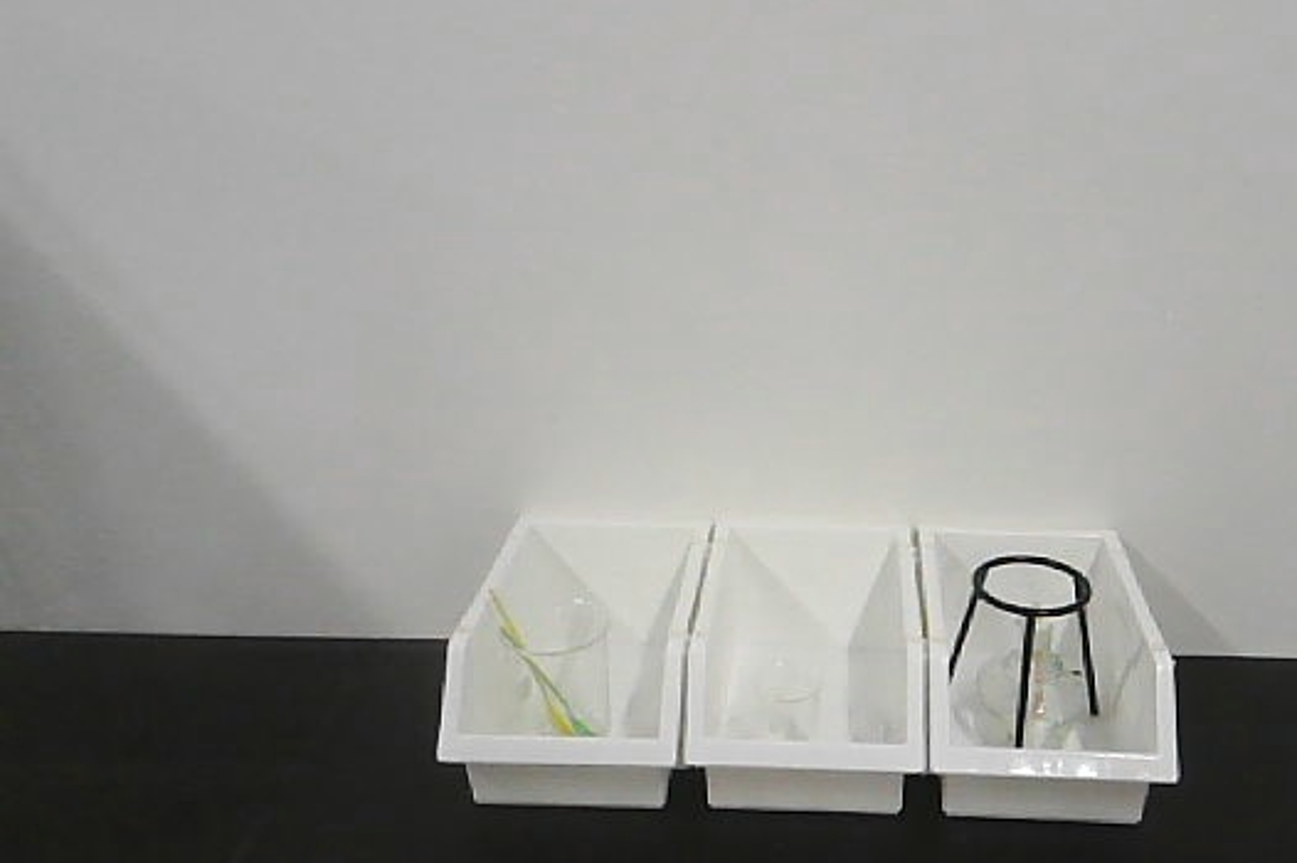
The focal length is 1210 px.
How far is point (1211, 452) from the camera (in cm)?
92.2
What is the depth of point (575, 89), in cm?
83.4
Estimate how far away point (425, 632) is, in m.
1.011
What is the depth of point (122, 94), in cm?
84.7
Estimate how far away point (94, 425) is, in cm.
94.7
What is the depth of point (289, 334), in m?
0.918
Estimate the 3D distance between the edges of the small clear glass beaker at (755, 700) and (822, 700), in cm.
5.0
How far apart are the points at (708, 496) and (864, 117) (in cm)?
30.8
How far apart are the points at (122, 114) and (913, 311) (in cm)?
57.6
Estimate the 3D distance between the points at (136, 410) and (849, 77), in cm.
60.2
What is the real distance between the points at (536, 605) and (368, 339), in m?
0.241
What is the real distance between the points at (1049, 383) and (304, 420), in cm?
57.3
